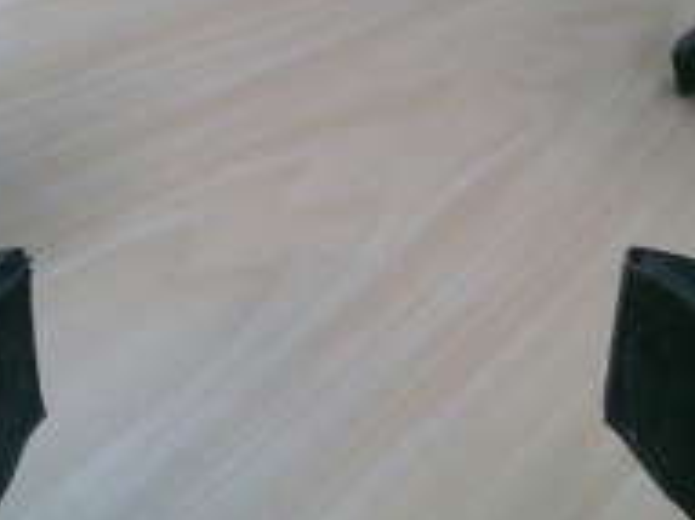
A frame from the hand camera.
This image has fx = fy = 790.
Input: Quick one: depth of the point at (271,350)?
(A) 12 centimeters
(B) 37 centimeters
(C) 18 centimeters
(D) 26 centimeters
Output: C
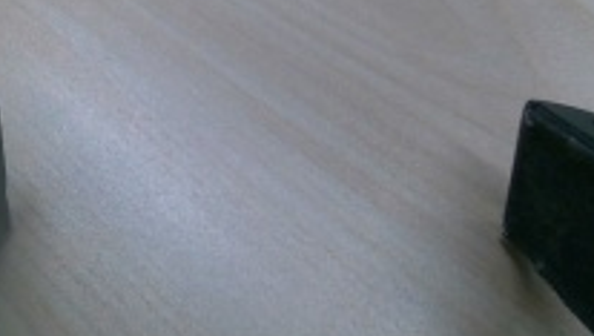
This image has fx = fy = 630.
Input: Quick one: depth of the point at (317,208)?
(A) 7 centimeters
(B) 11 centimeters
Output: B
